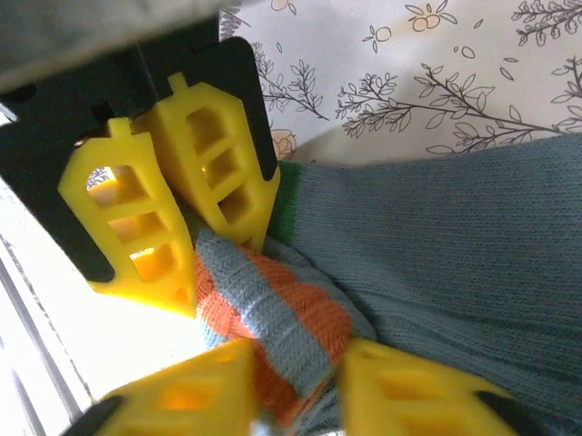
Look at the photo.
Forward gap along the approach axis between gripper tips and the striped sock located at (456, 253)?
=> 17 mm
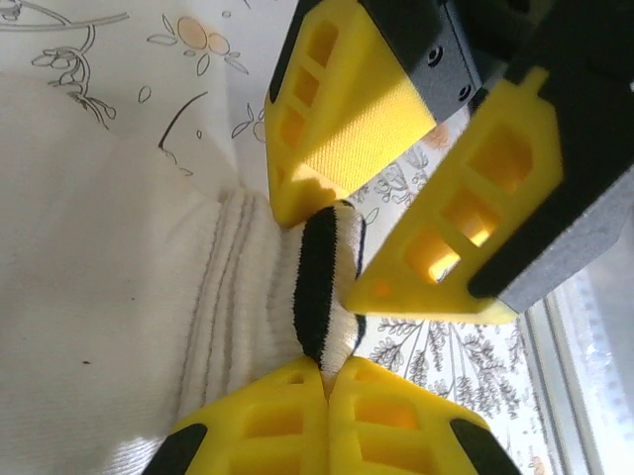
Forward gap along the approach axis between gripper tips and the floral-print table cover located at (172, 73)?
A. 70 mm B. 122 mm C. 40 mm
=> A
